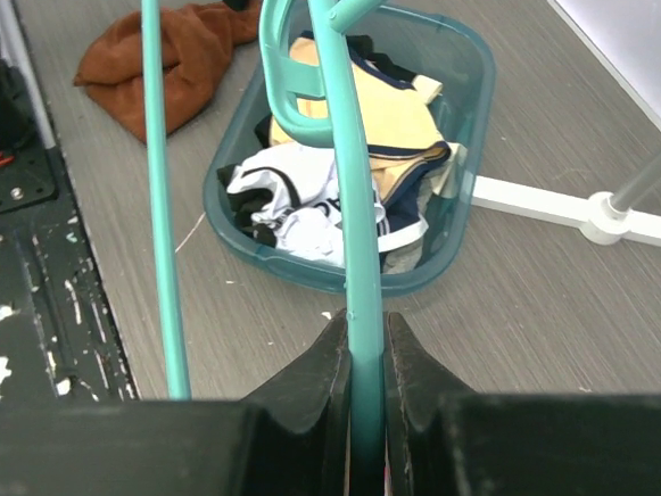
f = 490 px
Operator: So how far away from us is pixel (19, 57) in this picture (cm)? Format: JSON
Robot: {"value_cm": 64.7}
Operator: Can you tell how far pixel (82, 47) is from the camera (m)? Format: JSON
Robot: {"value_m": 0.664}
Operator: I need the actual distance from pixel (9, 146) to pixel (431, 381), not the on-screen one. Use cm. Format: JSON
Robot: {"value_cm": 61.6}
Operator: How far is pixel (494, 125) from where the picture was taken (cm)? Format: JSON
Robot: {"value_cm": 62.0}
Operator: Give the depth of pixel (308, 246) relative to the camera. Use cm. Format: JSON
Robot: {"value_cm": 46.3}
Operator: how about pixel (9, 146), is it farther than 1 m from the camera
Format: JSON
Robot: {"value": false}
